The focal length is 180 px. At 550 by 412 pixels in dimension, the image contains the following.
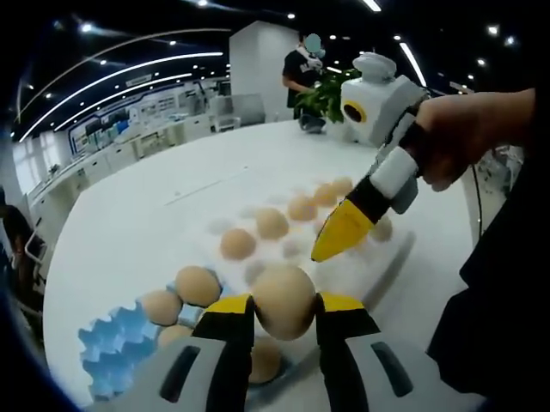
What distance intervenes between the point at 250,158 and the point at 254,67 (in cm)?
312.9

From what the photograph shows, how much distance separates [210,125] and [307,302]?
287.3cm

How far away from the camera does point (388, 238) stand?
8.52 inches

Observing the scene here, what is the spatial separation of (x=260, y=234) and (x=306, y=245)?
0.058 meters

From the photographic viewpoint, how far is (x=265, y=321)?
0.300 ft

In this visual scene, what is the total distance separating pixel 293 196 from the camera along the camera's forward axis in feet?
1.020

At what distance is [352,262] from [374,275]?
0.099 feet

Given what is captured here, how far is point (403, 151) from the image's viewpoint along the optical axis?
96 mm

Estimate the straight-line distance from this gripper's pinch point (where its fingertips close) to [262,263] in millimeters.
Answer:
74

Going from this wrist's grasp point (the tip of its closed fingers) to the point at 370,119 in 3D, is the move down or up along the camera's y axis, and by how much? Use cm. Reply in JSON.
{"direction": "up", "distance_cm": 13.3}

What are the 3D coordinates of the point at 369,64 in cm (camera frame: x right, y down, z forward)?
(7.9, -12.8, 10.8)

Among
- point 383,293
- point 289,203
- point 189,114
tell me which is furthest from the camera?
point 189,114

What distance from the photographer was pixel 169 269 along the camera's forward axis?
21.9 cm

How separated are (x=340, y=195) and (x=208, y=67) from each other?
5210 millimetres

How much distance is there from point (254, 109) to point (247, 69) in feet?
3.854

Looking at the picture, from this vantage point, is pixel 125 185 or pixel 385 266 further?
pixel 125 185

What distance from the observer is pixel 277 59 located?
2250mm

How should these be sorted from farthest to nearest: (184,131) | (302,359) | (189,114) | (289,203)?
(189,114) → (184,131) → (289,203) → (302,359)

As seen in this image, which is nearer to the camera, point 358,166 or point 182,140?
point 358,166

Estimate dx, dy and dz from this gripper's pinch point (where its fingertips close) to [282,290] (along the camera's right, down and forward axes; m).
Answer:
(0.003, -0.005, -0.029)

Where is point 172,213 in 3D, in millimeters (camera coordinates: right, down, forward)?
(-226, 8, 332)

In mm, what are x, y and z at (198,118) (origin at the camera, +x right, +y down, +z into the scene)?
(-1235, -1362, 2278)

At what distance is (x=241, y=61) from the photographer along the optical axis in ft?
8.613

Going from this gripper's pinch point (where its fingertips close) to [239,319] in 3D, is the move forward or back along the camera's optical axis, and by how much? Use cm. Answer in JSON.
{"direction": "back", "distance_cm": 5.0}

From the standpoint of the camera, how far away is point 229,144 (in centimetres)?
72.4

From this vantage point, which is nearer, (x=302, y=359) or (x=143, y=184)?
(x=302, y=359)

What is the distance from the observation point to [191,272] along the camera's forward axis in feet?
0.518
